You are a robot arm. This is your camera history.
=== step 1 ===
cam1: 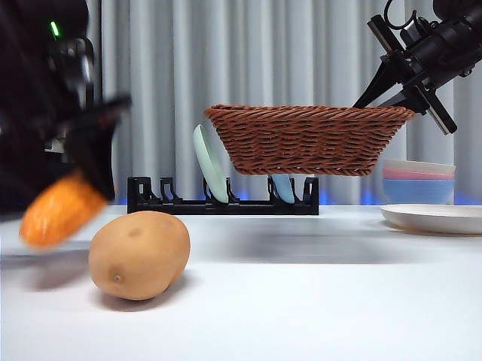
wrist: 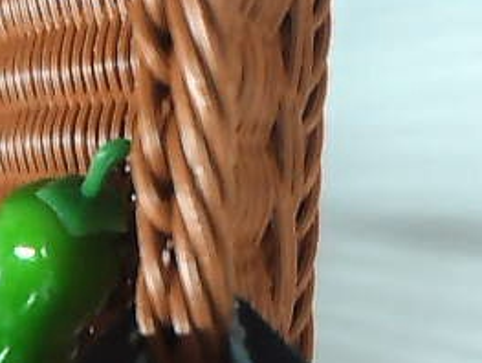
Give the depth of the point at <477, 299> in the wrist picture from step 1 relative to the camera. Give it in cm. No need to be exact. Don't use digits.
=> twenty-eight centimetres
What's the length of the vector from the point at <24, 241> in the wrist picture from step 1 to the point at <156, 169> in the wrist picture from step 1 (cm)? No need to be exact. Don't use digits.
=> eight centimetres
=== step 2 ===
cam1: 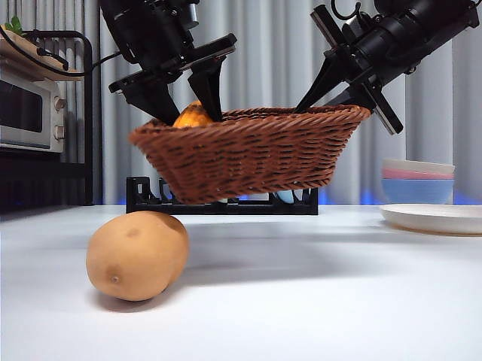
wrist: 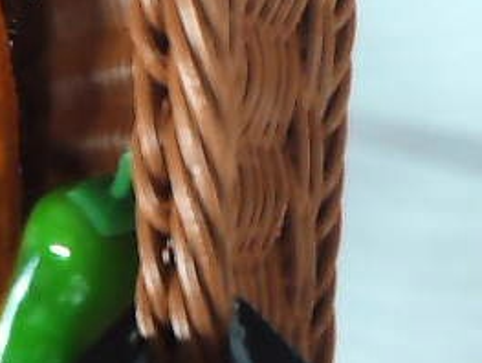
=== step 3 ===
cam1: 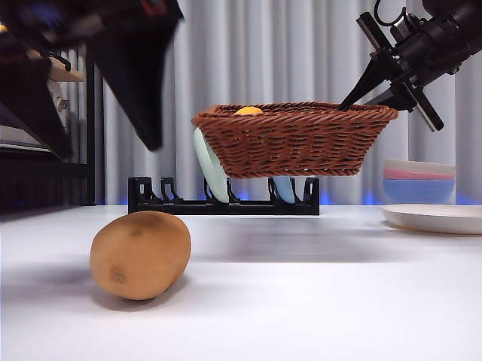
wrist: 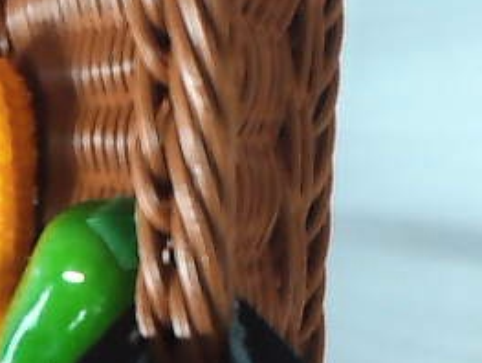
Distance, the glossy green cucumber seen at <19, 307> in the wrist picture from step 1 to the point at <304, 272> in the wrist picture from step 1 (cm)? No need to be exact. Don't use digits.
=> six centimetres
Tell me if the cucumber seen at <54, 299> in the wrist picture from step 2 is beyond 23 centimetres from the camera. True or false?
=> false
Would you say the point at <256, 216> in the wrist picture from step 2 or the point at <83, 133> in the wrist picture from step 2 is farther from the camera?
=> the point at <83, 133> in the wrist picture from step 2
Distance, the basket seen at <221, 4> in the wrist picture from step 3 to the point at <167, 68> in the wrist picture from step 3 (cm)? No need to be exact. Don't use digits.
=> one centimetre
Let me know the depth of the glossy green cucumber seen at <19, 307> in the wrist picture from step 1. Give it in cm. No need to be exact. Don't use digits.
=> eighteen centimetres
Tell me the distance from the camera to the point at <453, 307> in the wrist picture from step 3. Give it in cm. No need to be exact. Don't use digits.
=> thirty centimetres
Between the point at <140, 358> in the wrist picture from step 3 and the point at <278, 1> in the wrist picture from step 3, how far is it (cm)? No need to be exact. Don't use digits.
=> seven centimetres
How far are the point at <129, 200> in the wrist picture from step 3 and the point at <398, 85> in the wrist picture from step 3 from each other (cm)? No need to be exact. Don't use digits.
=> seventeen centimetres
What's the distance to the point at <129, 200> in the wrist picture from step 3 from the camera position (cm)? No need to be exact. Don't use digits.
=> nineteen centimetres
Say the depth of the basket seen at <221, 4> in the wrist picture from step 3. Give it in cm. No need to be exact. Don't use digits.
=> eleven centimetres
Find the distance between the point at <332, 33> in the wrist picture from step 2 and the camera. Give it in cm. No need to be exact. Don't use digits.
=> sixteen centimetres
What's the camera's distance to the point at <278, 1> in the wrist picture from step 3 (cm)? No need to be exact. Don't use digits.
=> fifteen centimetres
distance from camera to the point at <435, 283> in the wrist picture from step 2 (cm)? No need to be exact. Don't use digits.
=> twenty-nine centimetres
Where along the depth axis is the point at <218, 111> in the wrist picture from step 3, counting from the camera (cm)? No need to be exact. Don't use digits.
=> eleven centimetres
